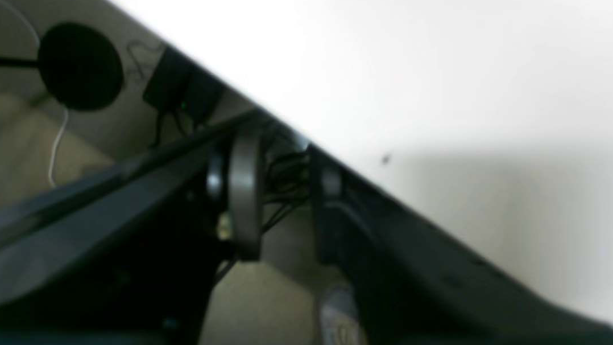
Q1. Work out how far the bench located at (432, 50) is from the camera's viewpoint. Give it in inches.
A1. ~2.9 in

Q2. Let me know whether point (527, 53) is farther from the camera than 5.3 in. Return a boolean.
A2. false

Q3. What's the depth to point (564, 114) in inches?
A3. ~3.0 in

Q4. camera to point (600, 115) distance pls
Give it in inches.
A4. ~3.0 in

Q5. What's the depth of point (549, 29) in this frame in inches?
A5. ~2.8 in

Q6. How far is point (338, 178) from me, looking through this camera in inches?
A6. ~3.3 in

